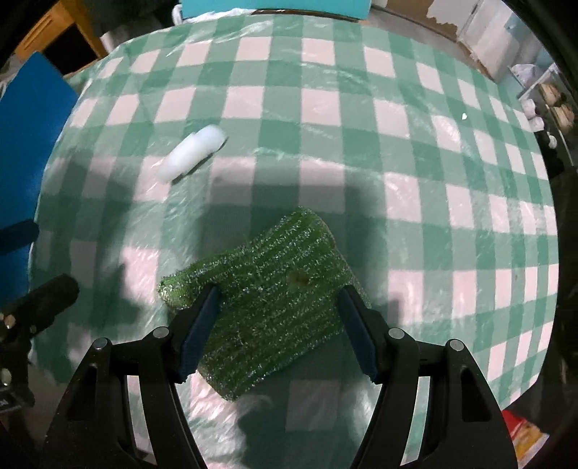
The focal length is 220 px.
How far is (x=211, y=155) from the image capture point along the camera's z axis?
141mm

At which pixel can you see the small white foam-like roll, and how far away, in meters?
(192, 153), 0.127 meters

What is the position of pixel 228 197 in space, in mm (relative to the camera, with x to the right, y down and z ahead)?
(-32, -23, 136)

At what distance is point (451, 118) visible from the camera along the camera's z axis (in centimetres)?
14.4

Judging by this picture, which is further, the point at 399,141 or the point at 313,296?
the point at 399,141

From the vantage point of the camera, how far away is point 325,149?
14.3 centimetres

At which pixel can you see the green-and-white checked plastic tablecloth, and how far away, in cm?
(325, 108), 14.7 cm

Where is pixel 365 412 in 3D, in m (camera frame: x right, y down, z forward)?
(0.054, 0.114, 0.099)

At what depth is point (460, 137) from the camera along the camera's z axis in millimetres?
142

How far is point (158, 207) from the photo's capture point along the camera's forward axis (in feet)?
0.44

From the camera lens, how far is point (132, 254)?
4.97 inches

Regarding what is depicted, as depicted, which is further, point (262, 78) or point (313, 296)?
point (262, 78)

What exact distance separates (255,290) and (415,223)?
0.12m

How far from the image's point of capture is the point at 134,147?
5.44 inches

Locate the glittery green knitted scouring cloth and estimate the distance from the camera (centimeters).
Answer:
[275, 299], 11.4 centimeters

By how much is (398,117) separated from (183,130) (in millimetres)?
170

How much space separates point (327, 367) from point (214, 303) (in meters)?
0.07

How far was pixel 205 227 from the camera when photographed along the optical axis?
13.2 cm

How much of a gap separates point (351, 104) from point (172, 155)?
137 mm

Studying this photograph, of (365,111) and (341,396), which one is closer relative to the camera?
(341,396)
